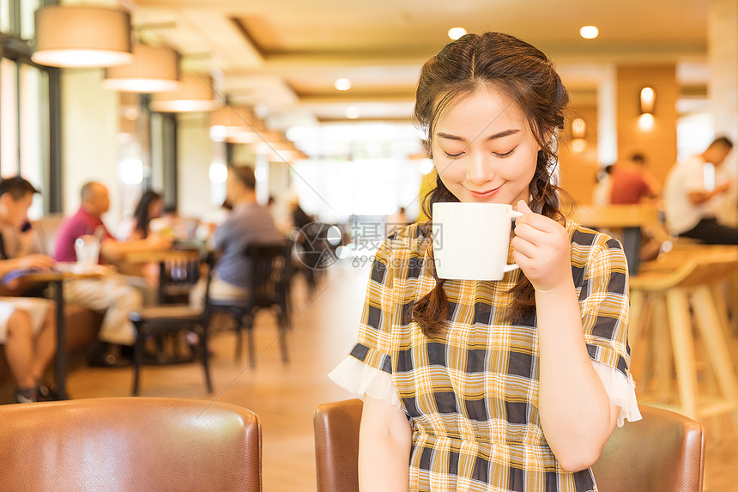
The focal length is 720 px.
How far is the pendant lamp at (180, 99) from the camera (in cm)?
402.7
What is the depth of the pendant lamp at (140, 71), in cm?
355.7
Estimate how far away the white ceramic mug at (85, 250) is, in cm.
343.6
